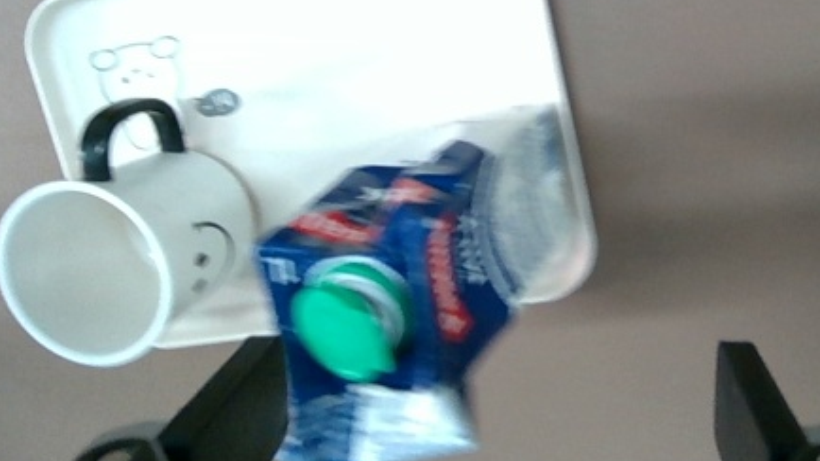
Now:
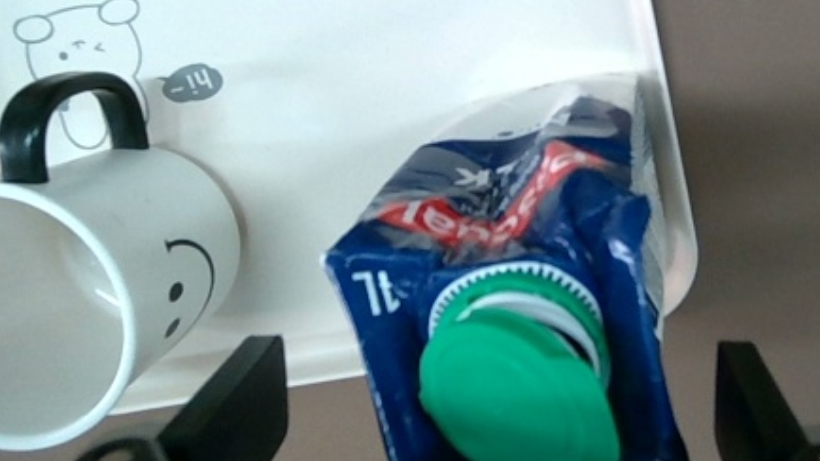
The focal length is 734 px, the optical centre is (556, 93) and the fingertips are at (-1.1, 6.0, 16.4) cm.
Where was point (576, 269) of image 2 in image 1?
[393, 264]
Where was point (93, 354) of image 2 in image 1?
[142, 302]
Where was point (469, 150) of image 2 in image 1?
[381, 172]
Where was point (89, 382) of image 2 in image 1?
[139, 321]
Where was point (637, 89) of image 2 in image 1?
[540, 120]
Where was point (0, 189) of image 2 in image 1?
[80, 186]
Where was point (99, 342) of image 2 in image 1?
[146, 294]
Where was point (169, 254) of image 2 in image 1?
[197, 232]
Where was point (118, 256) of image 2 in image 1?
[159, 235]
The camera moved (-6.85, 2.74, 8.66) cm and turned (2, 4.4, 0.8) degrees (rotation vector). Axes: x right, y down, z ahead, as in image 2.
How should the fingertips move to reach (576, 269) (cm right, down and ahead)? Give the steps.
In image 1: (393, 264)
Lens distortion: small
Corrected for the turn = (393, 264) rotated by (-2, -4.4, -0.8) degrees = (334, 298)
Disparity in x = 334 - 576 = -242 px
Pixels from centre = 334 - 556 = -222 px
Depth = (focal length · move right - pixels from centre · move ahead) / disparity = (734 · (-6.85) - (-222) · 8.66) / (-242) = (-5027.9 - (-1922.52)) / (-242) = -3105.38 / (-242) = 12.8 cm
Right of the camera = (x - centre x) · depth / focal length = (576 - 556) · 12.8 / 734 = 0.3 cm
Down from the camera = (y - centre y) · depth / focal length = (269 - 93) · 12.8 / 734 = 3.1 cm
Offset = (right, down, depth) - fingertips = (0.3, 3.1, 12.8) - (-1.1, 6.0, 16.4) = (1.4, -2.9, -3.6) cm
Is that point where the fingertips would close? no
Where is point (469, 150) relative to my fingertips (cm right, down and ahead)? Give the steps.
In image 1: (381, 172)
Lens distortion: small
Corrected for the turn = (381, 172) rotated by (-2, -4.4, -0.8) degrees = (321, 203)
Disparity in x = 321 - 469 = -148 px
Pixels from centre = 321 - 556 = -235 px
Depth = (focal length · move right - pixels from centre · move ahead) / disparity = (734 · (-6.85) - (-235) · 8.66) / (-148) = (-5027.9 - (-2035.1)) / (-148) = -2992.8 / (-148) = 20.2 cm
Right of the camera = (x - centre x) · depth / focal length = (469 - 556) · 20.2 / 734 = -2.4 cm
Down from the camera = (y - centre y) · depth / focal length = (150 - 93) · 20.2 / 734 = 1.6 cm
Offset = (right, down, depth) - fingertips = (-2.4, 1.6, 20.2) - (-1.1, 6.0, 16.4) = (-1.3, -4.4, 3.8) cm
Is that point where the fingertips would close? no
